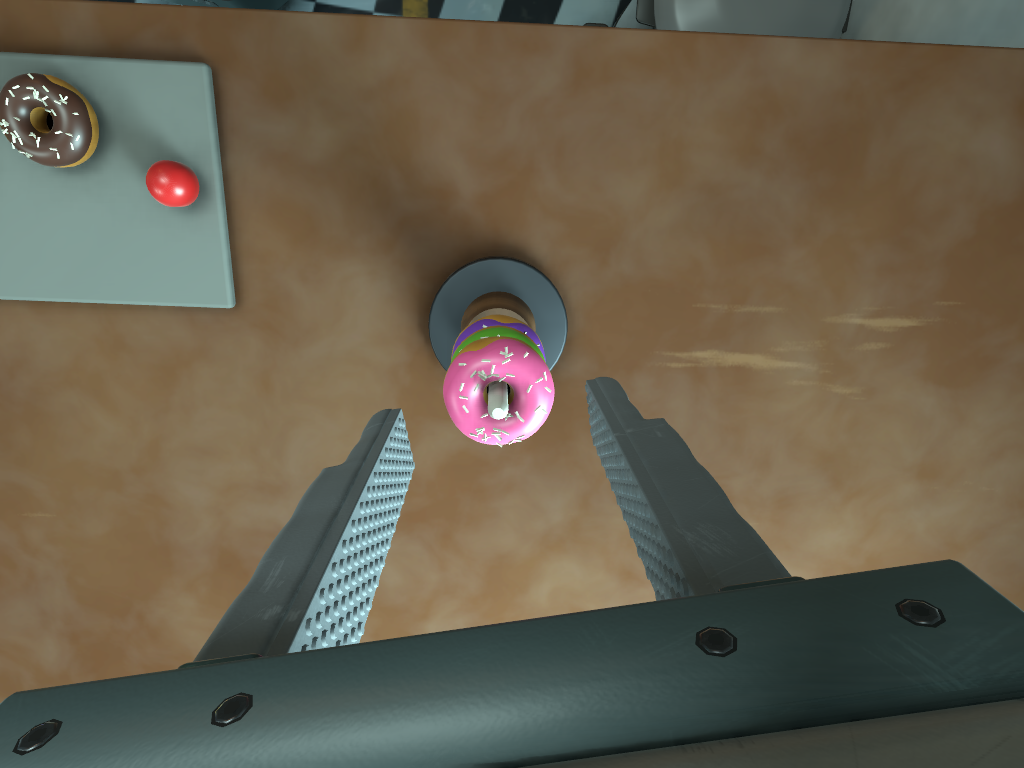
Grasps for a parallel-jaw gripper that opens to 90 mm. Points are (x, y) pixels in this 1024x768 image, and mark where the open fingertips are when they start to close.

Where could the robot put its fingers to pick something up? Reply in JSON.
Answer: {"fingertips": [[419, 387], [577, 387]]}

